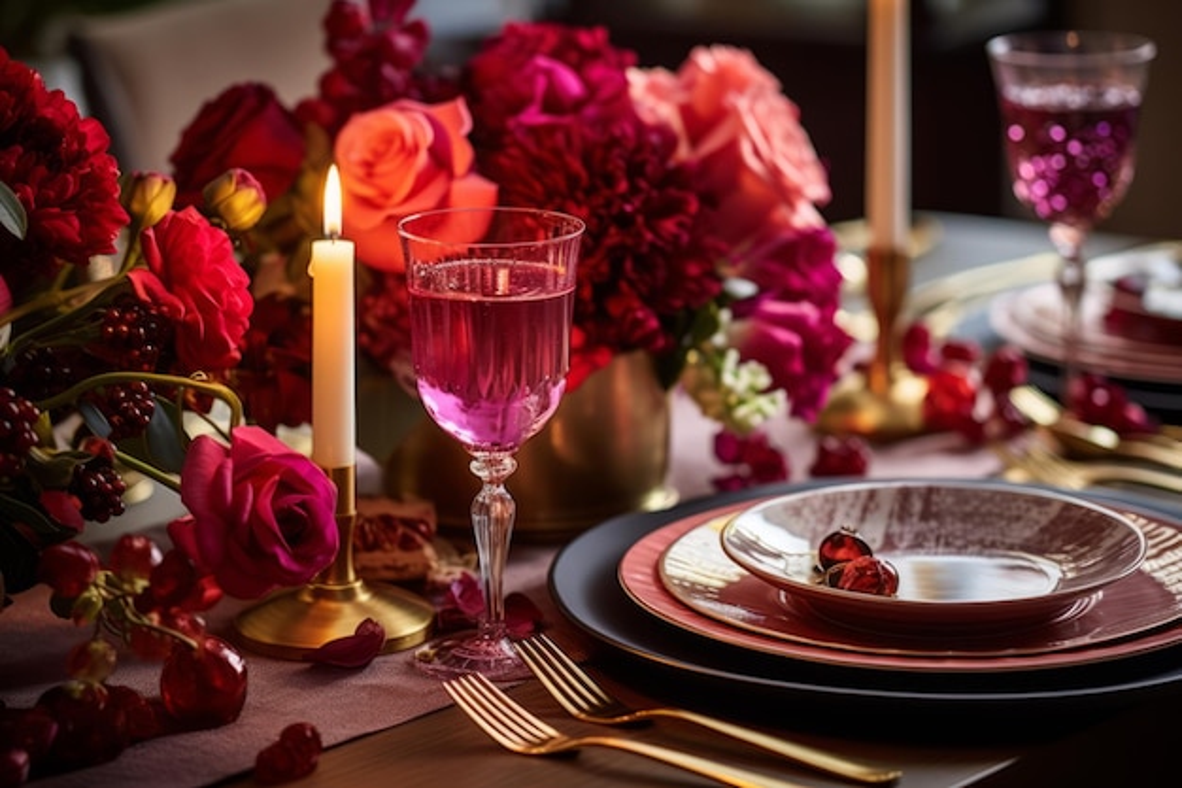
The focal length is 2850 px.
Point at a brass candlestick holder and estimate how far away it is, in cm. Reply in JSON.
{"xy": [335, 599], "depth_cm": 118.5}
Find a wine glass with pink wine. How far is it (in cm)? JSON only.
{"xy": [489, 375], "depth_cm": 112.5}
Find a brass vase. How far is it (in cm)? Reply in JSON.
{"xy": [556, 458], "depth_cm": 132.1}
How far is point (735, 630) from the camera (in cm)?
111.6
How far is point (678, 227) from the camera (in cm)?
128.0
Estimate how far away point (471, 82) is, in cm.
134.7
